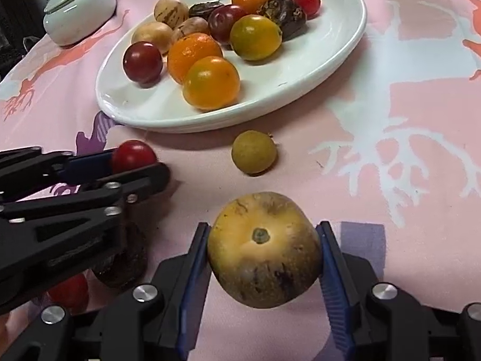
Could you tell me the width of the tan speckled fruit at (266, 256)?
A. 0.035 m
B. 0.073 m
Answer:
A
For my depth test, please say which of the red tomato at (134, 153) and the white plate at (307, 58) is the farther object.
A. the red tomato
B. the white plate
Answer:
B
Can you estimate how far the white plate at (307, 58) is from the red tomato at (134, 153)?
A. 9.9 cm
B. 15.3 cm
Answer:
B
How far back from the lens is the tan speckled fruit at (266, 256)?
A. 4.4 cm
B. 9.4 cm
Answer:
B
